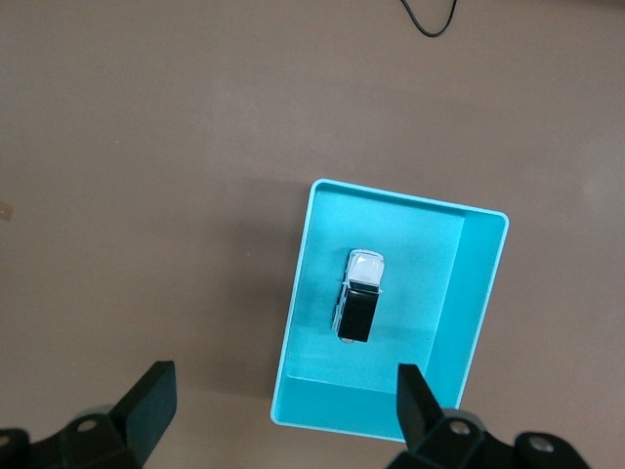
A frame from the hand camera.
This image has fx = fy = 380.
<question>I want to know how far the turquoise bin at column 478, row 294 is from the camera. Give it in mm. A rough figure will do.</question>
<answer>482 mm.</answer>
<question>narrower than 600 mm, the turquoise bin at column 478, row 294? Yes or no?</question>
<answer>Yes.</answer>
